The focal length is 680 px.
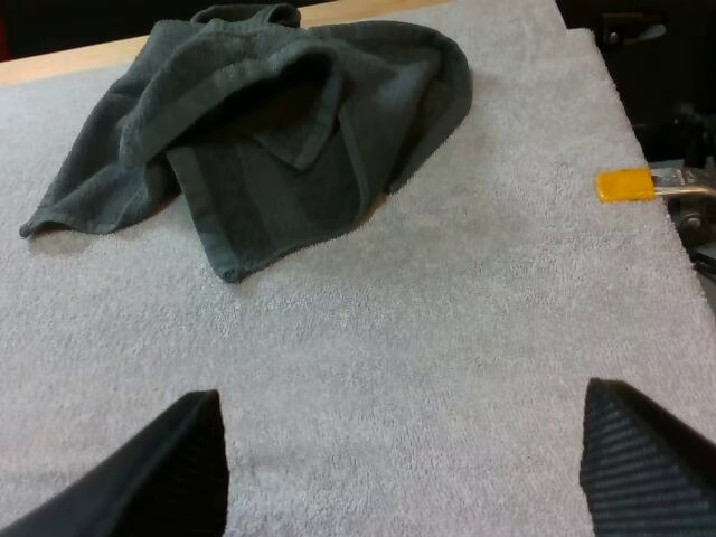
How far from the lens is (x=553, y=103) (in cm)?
55.3

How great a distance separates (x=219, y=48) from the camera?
1.544 feet

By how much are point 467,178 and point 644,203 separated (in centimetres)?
12.4

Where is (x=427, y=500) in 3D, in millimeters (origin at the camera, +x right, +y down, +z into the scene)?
(31, 112, 347)

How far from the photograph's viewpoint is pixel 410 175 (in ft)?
1.698

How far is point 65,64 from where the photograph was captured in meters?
0.741

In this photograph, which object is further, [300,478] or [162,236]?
[162,236]

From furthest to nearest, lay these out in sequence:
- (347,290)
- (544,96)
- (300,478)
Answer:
(544,96), (347,290), (300,478)

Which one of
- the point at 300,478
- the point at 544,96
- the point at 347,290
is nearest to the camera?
the point at 300,478

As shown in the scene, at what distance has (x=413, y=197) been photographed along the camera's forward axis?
0.504 meters

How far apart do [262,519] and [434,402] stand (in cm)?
11.2

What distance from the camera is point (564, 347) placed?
0.396m

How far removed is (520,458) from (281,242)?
22.5 centimetres

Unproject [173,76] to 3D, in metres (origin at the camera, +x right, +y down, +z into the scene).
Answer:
(-0.130, -0.138, 0.466)

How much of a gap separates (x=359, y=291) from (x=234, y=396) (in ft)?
0.346

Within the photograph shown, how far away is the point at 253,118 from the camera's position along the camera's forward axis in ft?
1.654

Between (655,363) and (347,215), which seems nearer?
(655,363)

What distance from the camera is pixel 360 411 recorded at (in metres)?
0.388

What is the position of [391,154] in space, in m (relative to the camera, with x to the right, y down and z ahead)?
(0.018, -0.092, 0.506)

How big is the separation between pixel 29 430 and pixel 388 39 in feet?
1.301

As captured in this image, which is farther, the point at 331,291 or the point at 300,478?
the point at 331,291

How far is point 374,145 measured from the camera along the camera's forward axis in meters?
0.504

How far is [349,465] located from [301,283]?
142 mm
